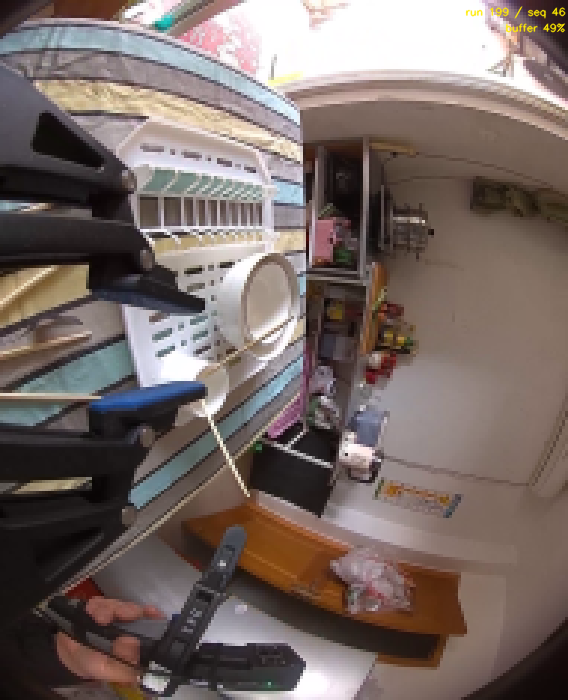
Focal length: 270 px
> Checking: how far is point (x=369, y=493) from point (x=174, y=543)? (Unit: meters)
1.47 meters
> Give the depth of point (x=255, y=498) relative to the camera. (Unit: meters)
2.06 meters
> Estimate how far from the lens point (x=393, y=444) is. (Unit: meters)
1.59 meters
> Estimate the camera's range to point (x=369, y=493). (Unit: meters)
1.73 meters
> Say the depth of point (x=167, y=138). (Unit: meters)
0.23 meters
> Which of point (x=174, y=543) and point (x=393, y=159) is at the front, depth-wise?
Point (x=393, y=159)
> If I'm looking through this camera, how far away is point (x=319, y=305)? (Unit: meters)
1.63 meters
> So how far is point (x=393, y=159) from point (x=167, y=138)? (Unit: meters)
1.35 meters
